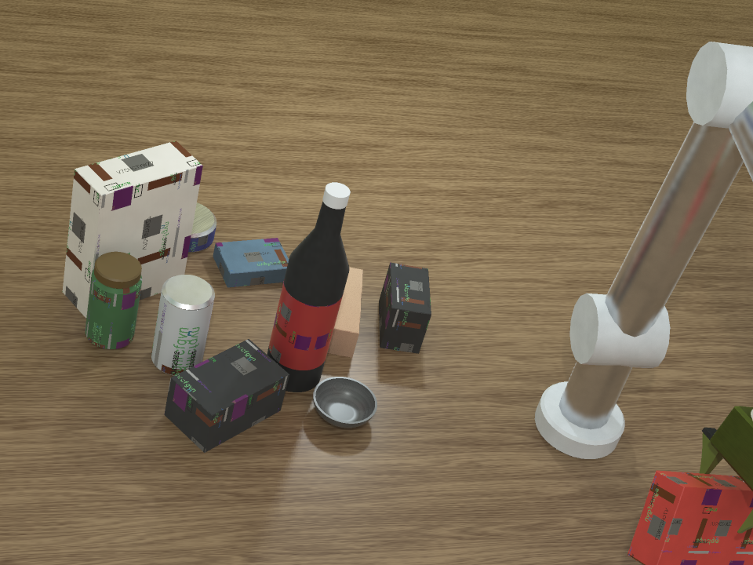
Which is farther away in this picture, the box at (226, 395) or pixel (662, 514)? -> The box at (226, 395) is more distant.
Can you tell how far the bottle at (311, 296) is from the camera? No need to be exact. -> Depth: 1.7m.
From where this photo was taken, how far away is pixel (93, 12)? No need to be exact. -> I'd say 2.4m.
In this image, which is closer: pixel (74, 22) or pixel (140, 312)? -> Going with pixel (140, 312).
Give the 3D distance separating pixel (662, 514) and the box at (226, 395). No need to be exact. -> Close to 0.5m.
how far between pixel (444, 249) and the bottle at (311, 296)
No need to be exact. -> They're about 0.5m apart.
